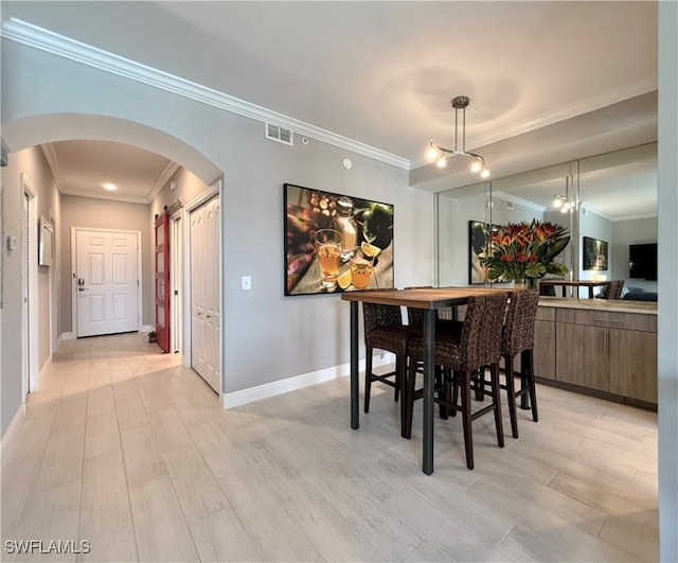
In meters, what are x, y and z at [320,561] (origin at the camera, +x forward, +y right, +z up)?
(1.28, -0.08, -1.15)

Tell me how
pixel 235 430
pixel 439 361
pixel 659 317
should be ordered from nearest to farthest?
pixel 659 317, pixel 439 361, pixel 235 430

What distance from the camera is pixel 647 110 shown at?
2.43 m

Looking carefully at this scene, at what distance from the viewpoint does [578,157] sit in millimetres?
3129

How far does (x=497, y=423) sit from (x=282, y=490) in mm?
1399

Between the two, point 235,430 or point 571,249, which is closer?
point 235,430

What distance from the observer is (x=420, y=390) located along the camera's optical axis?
88.6 inches

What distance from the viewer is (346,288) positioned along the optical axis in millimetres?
3547

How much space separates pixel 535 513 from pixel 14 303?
3.80 meters

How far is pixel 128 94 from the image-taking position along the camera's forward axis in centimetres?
223

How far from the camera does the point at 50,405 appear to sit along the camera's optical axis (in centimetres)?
279

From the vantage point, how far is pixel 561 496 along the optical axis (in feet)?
5.34

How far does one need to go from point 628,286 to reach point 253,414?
12.9ft

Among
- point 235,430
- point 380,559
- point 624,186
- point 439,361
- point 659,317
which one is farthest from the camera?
point 624,186

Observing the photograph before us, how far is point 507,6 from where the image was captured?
1.78 meters

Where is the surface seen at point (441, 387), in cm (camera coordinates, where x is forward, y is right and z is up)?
(247, 81, -84)

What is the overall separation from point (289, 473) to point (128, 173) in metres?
4.94

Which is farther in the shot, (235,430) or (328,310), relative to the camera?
(328,310)

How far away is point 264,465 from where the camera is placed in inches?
75.7

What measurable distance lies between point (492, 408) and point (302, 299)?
194 centimetres

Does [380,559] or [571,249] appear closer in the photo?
[380,559]

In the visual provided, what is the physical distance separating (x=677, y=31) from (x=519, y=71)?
154cm

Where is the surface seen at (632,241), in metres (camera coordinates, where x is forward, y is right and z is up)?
(3.16, 2.99, 0.41)
